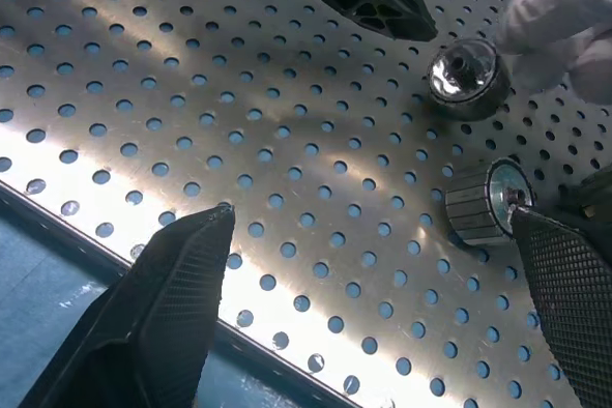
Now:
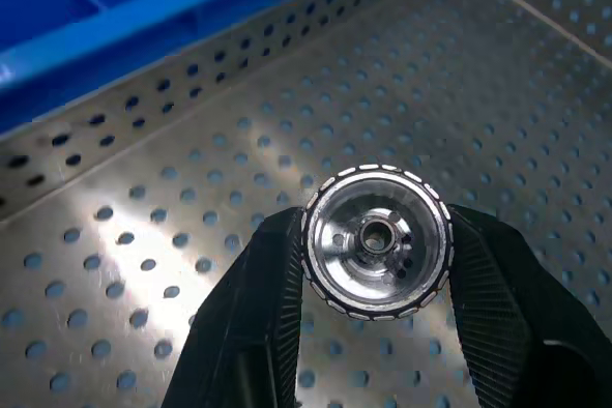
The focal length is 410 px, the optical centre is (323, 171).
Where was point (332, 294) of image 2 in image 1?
moved
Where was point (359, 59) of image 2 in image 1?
out of view
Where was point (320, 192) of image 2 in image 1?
moved
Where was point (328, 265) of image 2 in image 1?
moved
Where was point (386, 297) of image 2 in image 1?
moved
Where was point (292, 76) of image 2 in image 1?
out of view
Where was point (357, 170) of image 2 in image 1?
moved
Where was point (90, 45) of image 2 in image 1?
out of view
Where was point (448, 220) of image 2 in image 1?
on the gripper
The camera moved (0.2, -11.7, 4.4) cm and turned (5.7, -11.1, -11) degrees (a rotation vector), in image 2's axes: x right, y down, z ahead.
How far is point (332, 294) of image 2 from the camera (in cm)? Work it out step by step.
Match in image 1: it moved, so can't triangulate
Depth ≈ 9.2 cm
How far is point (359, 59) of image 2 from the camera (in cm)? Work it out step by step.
Match in image 1: out of view, so can't triangulate
Depth ≈ 26.2 cm
